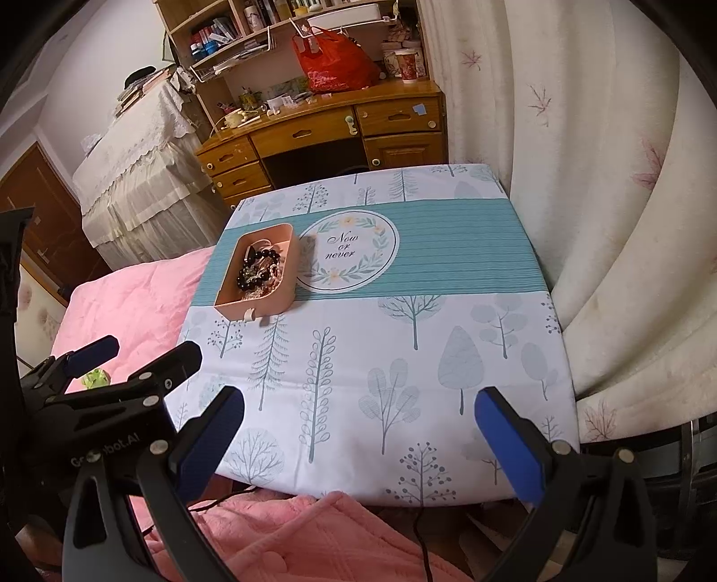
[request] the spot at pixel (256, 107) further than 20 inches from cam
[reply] yes
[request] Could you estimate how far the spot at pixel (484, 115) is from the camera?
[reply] 20.8 inches
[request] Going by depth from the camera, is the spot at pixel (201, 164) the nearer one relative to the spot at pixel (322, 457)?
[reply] no
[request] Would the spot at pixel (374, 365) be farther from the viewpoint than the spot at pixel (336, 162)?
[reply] no
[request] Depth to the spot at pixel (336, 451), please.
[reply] 12.0 inches
